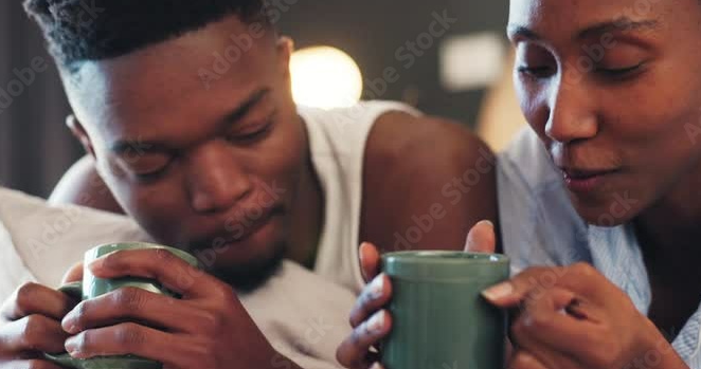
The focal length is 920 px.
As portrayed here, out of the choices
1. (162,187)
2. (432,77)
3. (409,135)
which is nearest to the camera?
(162,187)

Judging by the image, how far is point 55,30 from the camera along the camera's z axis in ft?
3.87

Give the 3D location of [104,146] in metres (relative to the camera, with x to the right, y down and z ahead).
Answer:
(-0.31, -0.05, 1.15)

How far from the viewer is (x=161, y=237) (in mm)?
1193

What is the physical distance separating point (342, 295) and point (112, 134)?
351 mm

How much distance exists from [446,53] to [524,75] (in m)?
1.97

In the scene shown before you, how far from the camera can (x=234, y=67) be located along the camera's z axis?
1.14m

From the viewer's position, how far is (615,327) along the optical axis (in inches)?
29.9

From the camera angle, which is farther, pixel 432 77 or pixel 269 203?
pixel 432 77

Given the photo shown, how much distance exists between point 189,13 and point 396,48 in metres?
1.99

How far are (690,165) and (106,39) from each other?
0.70 m

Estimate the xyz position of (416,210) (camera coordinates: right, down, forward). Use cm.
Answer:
(9, 4, 125)

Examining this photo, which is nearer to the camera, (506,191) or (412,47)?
(506,191)

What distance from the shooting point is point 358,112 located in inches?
55.8

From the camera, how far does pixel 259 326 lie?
1.13 m

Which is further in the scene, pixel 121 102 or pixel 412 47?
pixel 412 47

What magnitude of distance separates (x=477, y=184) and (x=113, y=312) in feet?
1.97

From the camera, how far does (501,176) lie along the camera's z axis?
4.17 feet

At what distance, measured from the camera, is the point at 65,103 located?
2694mm

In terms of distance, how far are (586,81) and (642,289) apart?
0.36 metres

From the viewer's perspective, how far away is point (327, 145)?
4.52 ft

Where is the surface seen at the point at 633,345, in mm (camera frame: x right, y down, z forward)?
(235, 134, 778)

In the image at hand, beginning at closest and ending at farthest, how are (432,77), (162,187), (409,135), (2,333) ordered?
(2,333)
(162,187)
(409,135)
(432,77)
